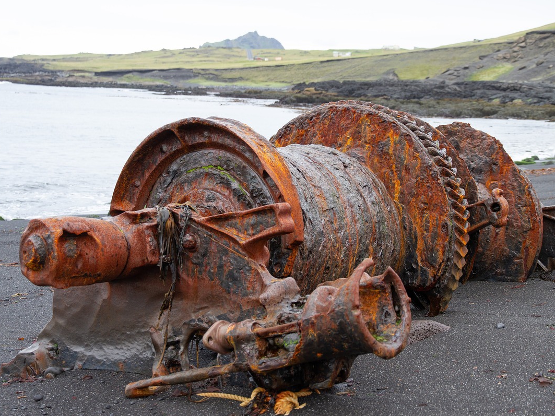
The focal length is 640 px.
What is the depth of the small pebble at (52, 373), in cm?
313.3
